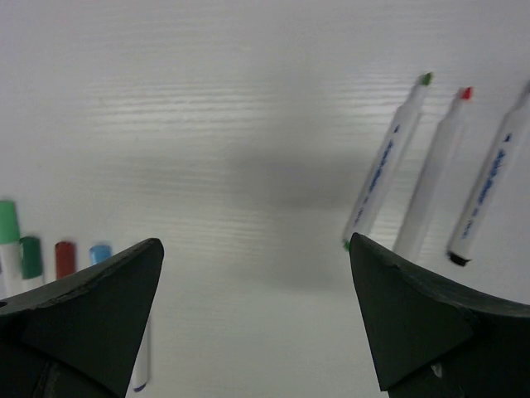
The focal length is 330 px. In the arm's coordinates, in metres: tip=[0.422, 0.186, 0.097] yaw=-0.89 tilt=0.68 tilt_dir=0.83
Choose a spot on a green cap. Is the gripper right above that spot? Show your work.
Green cap: at (10, 232)
Spot straight below the gripper: (270, 211)
Offset right in the picture: about -0.189 m
Offset up in the picture: about -0.018 m
Picture right, in the arm's axes = (cos(yaw), sin(yaw)) = (cos(-0.89), sin(-0.89)) = (0.629, -0.777)
Picture up, in the arm's axes = (-sin(yaw), cos(yaw)) = (0.777, 0.629)
Move = offset right * picture right + offset up * picture up = -0.189 * (0.629, -0.777) + (-0.018) * (0.777, 0.629) = (-0.133, 0.136) m
Target = tip + move = (0.422, 0.186) + (-0.133, 0.136) = (0.289, 0.322) m
Distance to move = sqrt((-0.133)^2 + 0.136^2) = 0.190 m
Lined up (within 0.02 m)? 0.190 >= 0.02, so no
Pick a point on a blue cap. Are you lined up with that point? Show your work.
Blue cap: at (100, 252)
Spot straight below the gripper: (270, 211)
Offset right in the picture: about -0.122 m
Offset up in the picture: about -0.031 m
Picture right, in the arm's axes = (cos(yaw), sin(yaw)) = (cos(-0.89), sin(-0.89)) = (0.629, -0.777)
Picture up, in the arm's axes = (-sin(yaw), cos(yaw)) = (0.777, 0.629)
Move = offset right * picture right + offset up * picture up = -0.122 * (0.629, -0.777) + (-0.031) * (0.777, 0.629) = (-0.101, 0.075) m
Target = tip + move = (0.422, 0.186) + (-0.101, 0.075) = (0.321, 0.261) m
Distance to move = sqrt((-0.101)^2 + 0.075^2) = 0.126 m
Lined up (within 0.02 m)? 0.126 >= 0.02, so no
